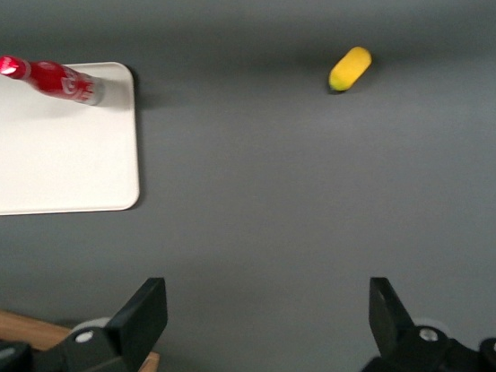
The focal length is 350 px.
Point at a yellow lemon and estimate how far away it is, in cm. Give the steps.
Location: (351, 69)
Edges: (331, 89), (367, 49)
Size in pixels = √((367 - 331)² + (89 - 49)²) = 54 px
Actual size ≈ 8.9 cm
Depth = focal length · actual size / size in pixels = 350 · 8.9 / 54 = 57.7 cm
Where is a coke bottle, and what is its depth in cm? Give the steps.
Location: (49, 82)
Edges: (44, 94), (54, 63)
Size in pixels = √((54 - 44)² + (94 - 63)²) = 33 px
Actual size ≈ 4.9 cm
Depth = focal length · actual size / size in pixels = 350 · 4.9 / 33 = 52.0 cm
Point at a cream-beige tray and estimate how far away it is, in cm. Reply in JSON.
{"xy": [47, 156], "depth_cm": 62.9}
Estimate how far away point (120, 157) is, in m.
0.628
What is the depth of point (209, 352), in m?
0.641
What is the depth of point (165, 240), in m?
0.633
